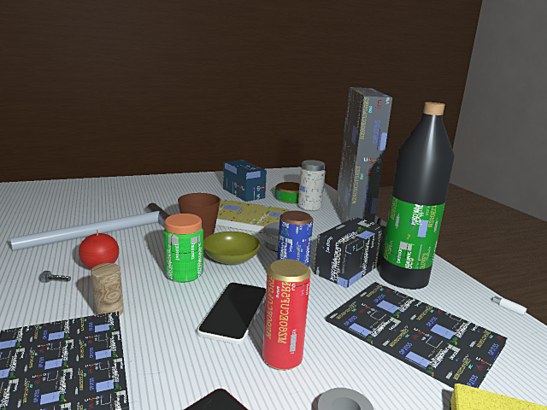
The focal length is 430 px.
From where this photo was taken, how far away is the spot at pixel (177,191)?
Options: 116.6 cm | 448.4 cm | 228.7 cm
116.6 cm
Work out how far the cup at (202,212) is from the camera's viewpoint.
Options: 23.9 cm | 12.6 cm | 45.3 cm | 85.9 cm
85.9 cm
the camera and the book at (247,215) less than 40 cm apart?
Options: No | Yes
No
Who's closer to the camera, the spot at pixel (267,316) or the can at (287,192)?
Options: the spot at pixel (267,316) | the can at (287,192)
the spot at pixel (267,316)
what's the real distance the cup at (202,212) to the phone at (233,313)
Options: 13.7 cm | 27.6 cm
27.6 cm
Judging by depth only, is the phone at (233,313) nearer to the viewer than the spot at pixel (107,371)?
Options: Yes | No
No
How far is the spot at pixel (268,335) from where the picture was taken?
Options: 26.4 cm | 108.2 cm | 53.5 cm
53.5 cm
